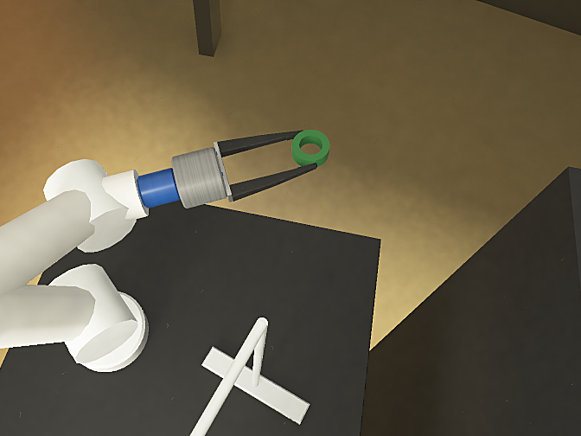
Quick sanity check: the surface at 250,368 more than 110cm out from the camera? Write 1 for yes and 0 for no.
0

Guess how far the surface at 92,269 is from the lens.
61.1cm

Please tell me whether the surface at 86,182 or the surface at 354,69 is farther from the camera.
the surface at 354,69

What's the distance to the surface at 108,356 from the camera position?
66.0cm

